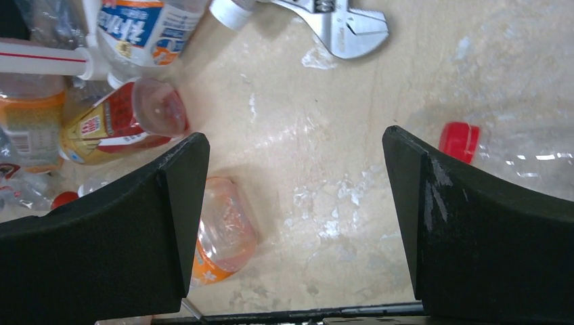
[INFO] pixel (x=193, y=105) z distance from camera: 15 inches.
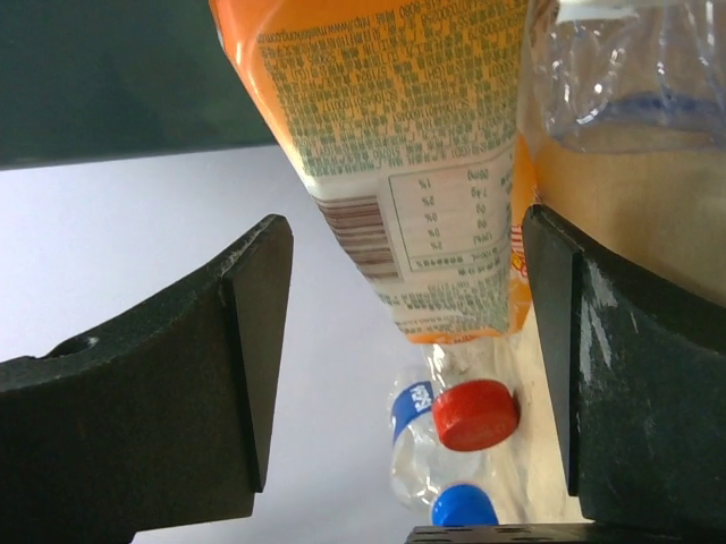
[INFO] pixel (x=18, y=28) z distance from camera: 8 inches.
